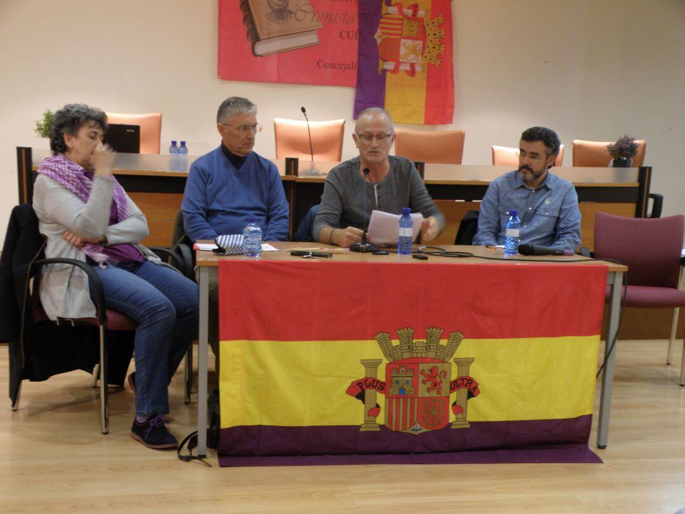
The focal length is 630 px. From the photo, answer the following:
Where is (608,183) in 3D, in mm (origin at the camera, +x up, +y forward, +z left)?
(467, 3984, -1680)

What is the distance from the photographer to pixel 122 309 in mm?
2193

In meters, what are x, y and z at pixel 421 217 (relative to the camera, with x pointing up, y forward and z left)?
(0.15, 2.49, -0.31)

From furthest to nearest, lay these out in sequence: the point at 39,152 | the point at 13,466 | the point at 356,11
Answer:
the point at 356,11, the point at 39,152, the point at 13,466

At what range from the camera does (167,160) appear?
3.60 metres

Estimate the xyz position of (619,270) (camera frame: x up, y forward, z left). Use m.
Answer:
(-0.04, 2.17, -0.95)

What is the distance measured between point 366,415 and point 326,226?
878mm

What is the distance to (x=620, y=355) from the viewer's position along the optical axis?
3.45 meters

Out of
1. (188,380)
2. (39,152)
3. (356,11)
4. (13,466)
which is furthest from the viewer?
(356,11)

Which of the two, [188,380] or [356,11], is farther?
[356,11]

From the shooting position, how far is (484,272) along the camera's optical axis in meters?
2.08

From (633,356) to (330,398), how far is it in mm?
2117

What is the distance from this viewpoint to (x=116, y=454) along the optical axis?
6.83 feet

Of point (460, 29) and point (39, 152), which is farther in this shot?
point (460, 29)

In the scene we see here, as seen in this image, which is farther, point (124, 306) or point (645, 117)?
point (645, 117)

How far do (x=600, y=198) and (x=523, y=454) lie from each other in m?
2.31

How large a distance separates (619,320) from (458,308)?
0.65 metres

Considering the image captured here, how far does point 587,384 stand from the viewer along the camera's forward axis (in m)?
2.21

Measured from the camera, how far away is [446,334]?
2.08m

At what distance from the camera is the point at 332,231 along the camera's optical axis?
102 inches

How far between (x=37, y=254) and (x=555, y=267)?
180 centimetres

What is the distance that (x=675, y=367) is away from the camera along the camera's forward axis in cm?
332

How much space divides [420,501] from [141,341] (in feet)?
3.47
